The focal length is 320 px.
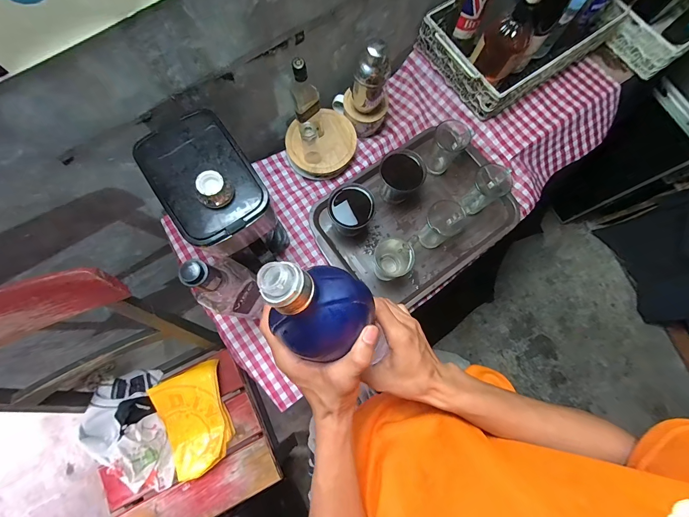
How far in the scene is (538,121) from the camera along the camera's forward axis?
72.3 centimetres

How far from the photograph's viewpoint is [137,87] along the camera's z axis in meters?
0.443

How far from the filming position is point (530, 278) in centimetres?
136.5

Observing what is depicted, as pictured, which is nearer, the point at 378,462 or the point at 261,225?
the point at 378,462

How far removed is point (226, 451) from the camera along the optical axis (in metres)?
0.795

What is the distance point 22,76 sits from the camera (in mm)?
350

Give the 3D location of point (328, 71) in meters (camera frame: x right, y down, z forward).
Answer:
(-0.034, -0.390, 0.658)

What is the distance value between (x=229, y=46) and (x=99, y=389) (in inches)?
33.27

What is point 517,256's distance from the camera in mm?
1370

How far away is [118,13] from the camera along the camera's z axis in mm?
362

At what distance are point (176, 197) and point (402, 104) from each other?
0.558 meters

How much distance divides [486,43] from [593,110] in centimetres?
31.8

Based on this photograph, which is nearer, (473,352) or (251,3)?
(251,3)

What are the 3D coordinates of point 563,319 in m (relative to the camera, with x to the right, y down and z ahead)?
(0.918, 0.254, 1.333)

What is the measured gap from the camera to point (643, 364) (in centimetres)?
128.4

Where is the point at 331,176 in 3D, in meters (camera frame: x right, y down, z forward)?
(-0.030, -0.186, 0.712)

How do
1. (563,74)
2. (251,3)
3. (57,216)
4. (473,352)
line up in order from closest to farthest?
(251,3), (57,216), (563,74), (473,352)

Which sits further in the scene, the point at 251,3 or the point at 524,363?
the point at 524,363

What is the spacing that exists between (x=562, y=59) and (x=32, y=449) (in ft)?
7.671

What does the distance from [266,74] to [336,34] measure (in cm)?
15.2

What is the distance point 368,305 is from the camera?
274 mm

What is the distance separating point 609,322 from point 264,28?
1622 mm

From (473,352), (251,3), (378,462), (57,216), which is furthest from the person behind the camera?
(473,352)
